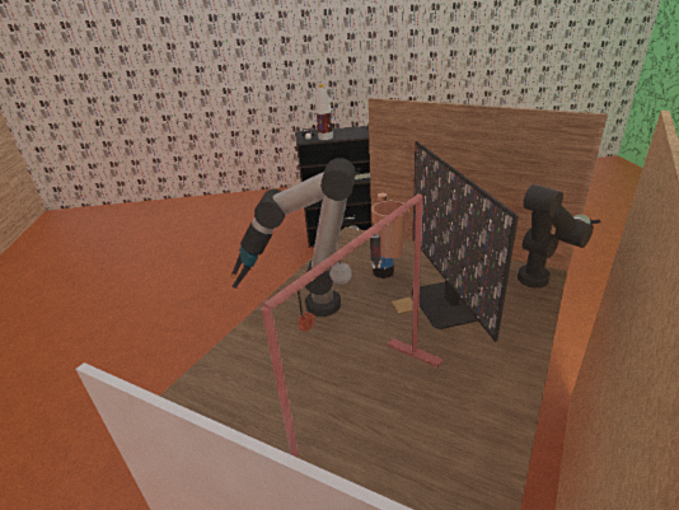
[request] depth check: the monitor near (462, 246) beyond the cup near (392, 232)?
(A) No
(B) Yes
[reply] (B) Yes
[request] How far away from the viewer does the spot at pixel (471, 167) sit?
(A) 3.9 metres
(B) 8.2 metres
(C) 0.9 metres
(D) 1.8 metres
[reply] (D) 1.8 metres
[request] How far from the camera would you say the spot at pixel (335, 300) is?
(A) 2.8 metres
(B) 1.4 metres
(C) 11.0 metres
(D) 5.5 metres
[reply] (B) 1.4 metres
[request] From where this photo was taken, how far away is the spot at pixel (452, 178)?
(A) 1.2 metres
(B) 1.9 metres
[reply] (A) 1.2 metres
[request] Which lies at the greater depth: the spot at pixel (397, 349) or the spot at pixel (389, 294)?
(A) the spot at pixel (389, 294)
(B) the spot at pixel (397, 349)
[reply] (A) the spot at pixel (389, 294)
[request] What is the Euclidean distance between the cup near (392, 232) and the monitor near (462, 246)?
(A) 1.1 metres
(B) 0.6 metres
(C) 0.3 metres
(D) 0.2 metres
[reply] (C) 0.3 metres
